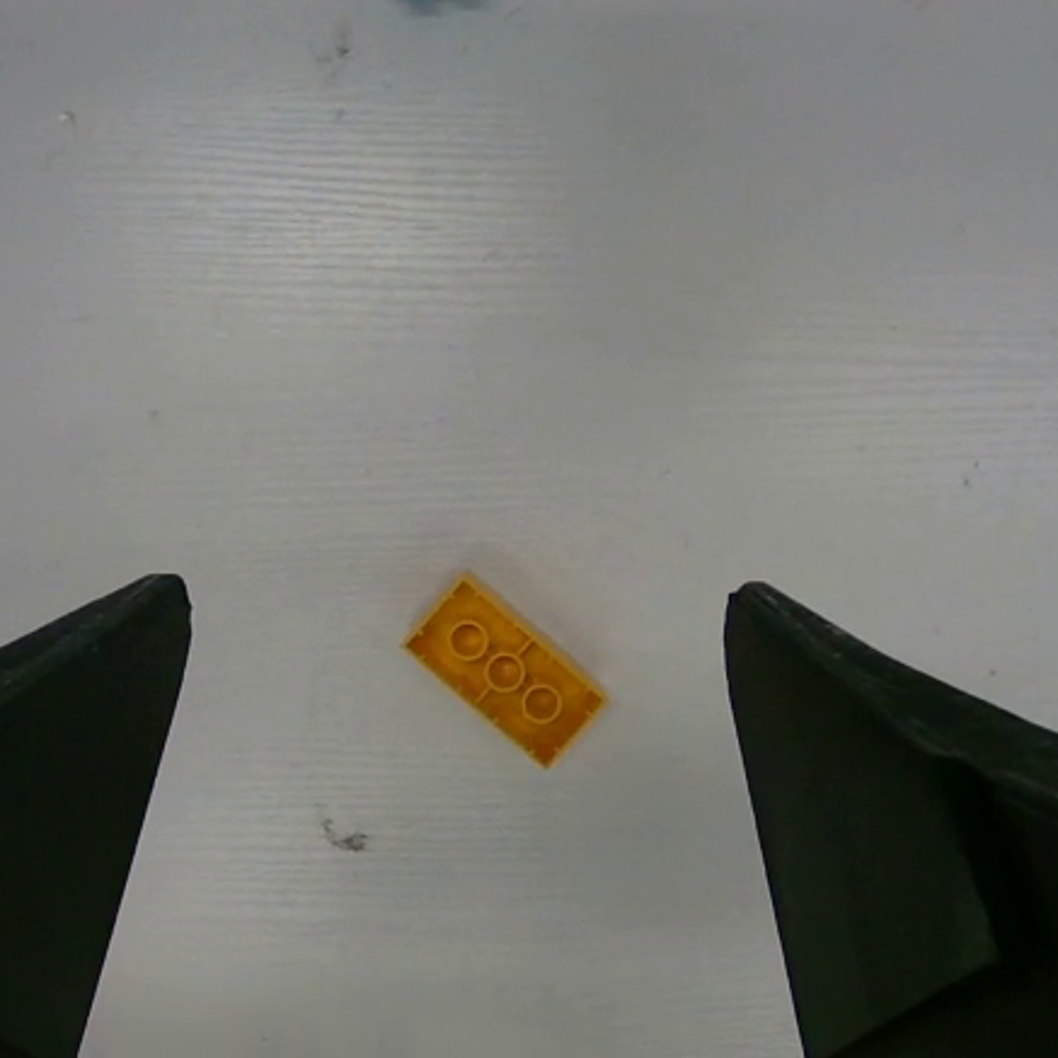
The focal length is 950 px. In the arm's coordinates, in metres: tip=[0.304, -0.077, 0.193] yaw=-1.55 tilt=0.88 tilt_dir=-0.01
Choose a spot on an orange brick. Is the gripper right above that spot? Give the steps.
Orange brick: pixel (504, 669)
Where the gripper would land: (446, 541)
Error right in the image ≈ 0.019 m
Error up in the image ≈ -0.041 m
Image right, in the arm's axes = (cos(yaw), sin(yaw)) = (cos(-1.55), sin(-1.55)) = (0.021, -1.000)
Image up, in the arm's axes = (-sin(yaw), cos(yaw)) = (1.000, 0.021)
Move = error right × image right + error up × image up = 0.019 × (0.021, -1.000) + (-0.041) × (1.000, 0.021) = (-0.041, -0.020) m
Goal = tip + move = (0.304, -0.077) + (-0.041, -0.020) = (0.263, -0.097) m
Length of the move = √((-0.041)² + (-0.020)²) = 0.046 m
Lined up (within 0.02 m)? 0.046 ≥ 0.02, so no
